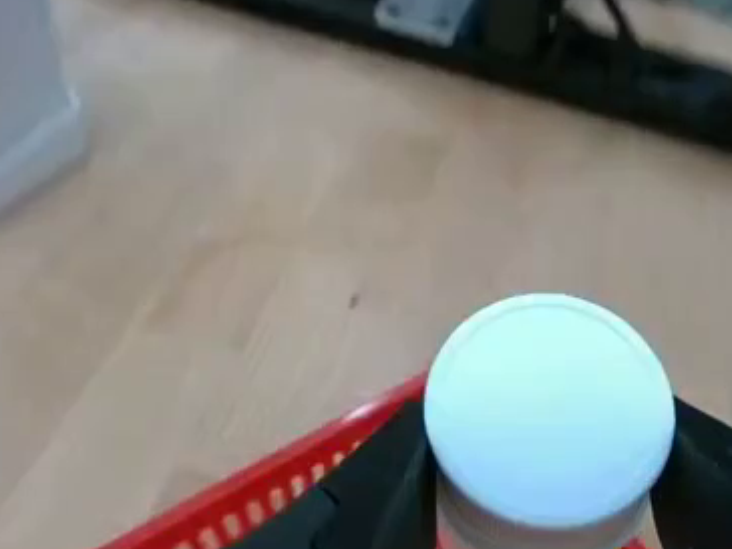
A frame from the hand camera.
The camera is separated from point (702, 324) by 12 in.
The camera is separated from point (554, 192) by 14 in.
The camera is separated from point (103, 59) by 16 in.
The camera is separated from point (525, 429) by 3 in.
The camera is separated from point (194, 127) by 14 in.
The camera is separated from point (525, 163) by 14 in.
